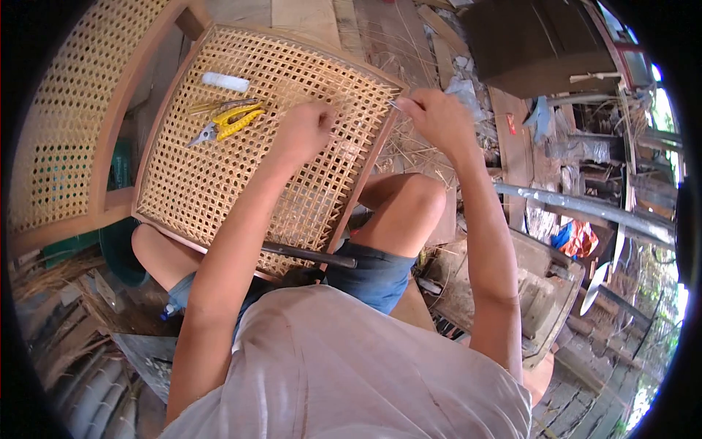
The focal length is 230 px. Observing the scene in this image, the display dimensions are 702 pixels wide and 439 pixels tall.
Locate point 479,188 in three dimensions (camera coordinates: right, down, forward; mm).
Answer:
(163, -58, 249)

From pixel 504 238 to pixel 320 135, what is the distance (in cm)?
29.2

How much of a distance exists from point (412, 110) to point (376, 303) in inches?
15.03

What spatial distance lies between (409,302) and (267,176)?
942 mm

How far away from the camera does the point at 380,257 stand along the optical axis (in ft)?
1.492

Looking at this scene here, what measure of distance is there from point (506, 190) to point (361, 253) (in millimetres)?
877

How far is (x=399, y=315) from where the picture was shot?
0.999m

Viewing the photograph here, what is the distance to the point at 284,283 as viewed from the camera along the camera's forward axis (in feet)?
1.428

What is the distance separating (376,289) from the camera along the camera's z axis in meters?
0.459

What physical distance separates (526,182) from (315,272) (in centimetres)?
147.6

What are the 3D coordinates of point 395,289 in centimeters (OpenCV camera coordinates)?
(10.1, 12.5, 49.0)

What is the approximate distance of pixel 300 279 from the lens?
444 mm

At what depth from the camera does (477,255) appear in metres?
0.281

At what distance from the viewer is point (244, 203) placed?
0.257 metres

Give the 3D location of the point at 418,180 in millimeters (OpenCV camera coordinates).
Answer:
(137, -108, 435)

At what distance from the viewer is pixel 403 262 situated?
0.454 meters

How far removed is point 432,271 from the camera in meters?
1.233
